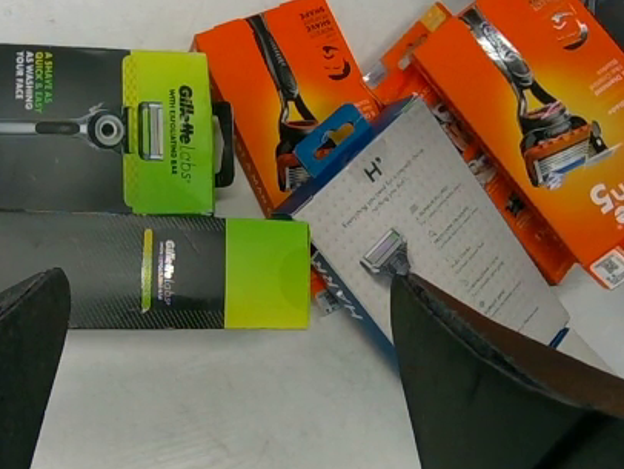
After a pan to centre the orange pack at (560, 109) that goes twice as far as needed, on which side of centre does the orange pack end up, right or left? Left
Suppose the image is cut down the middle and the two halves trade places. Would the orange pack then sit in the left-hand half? Yes
